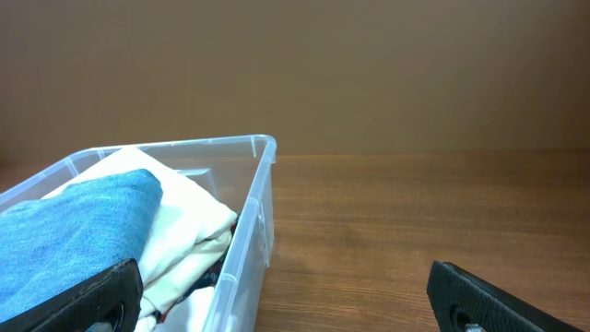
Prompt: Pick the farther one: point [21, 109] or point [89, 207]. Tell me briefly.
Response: Between point [89, 207] and point [21, 109], the one that lies farther from the camera is point [21, 109].

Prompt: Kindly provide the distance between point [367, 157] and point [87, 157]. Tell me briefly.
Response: The distance from point [367, 157] to point [87, 157] is 47.4 cm.

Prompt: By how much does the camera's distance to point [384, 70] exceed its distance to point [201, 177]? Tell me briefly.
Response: Depth-wise, point [384, 70] exceeds point [201, 177] by 15.1 cm.

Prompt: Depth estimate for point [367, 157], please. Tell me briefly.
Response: The camera sees point [367, 157] at a depth of 60.5 cm.

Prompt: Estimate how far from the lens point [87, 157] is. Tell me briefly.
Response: From the lens, point [87, 157] is about 39.1 cm away.

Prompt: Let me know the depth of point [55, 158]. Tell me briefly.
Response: The z-distance from the camera to point [55, 158] is 76.4 cm.

